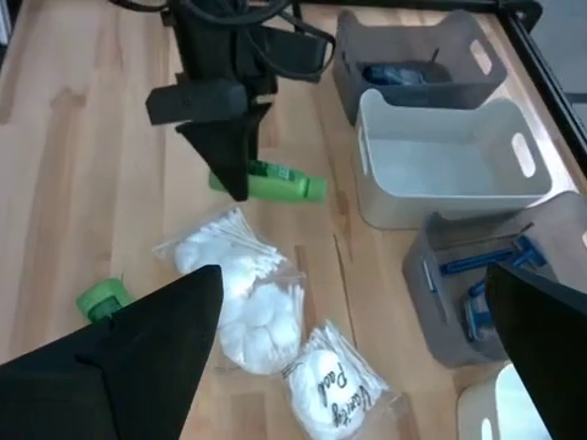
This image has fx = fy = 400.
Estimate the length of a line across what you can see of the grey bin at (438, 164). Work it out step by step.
Physical size ~ 20.1 cm
Edges: (358, 158), (543, 158)
Size in pixels = 543 - 358 = 185 px
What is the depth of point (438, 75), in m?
0.577
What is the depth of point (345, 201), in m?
0.455
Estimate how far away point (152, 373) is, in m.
0.072
